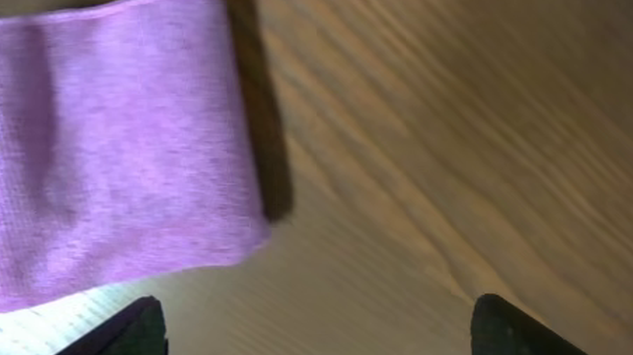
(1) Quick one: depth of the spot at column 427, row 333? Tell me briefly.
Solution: Roughly 27.0 cm from the viewpoint.
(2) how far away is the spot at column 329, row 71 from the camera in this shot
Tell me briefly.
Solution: About 23.0 cm.
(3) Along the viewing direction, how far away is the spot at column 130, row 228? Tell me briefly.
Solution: Roughly 19.8 cm.
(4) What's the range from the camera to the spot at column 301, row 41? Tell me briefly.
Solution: Somewhere near 22.5 cm.
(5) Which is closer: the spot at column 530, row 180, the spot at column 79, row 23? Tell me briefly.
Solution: Closer: the spot at column 79, row 23
